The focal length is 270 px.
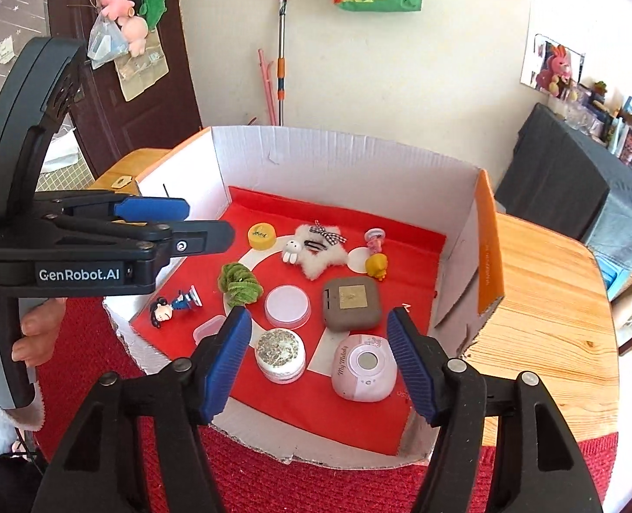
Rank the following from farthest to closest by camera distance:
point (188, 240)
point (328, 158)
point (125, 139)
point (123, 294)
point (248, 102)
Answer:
point (248, 102), point (125, 139), point (328, 158), point (188, 240), point (123, 294)

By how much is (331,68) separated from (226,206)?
3.455ft

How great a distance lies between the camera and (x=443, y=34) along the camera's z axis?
69.2cm

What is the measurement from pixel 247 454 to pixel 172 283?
18.8 cm

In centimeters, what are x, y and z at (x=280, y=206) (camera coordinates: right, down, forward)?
(-4.1, -5.9, 30.9)

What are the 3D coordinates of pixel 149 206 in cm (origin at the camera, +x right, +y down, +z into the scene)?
(-12.4, -3.6, 17.0)

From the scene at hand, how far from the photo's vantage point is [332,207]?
286 mm

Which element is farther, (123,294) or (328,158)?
(328,158)

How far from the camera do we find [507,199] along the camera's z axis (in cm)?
96.7

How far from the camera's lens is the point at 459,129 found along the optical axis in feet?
3.235

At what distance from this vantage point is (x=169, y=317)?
0.715 ft

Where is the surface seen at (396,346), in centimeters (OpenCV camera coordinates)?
(3.3, 3.8, 10.3)

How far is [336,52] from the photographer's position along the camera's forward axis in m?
0.931

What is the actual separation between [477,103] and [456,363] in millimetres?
1222

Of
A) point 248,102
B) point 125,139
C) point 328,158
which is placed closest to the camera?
point 328,158

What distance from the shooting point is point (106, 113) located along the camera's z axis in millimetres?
858

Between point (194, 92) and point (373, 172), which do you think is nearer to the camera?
point (373, 172)

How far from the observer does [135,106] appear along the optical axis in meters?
1.003

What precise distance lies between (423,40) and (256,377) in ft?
3.960

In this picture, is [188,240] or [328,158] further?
[328,158]

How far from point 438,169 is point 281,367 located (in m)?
0.205

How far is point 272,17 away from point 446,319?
4.502ft

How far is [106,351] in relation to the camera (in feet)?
0.678
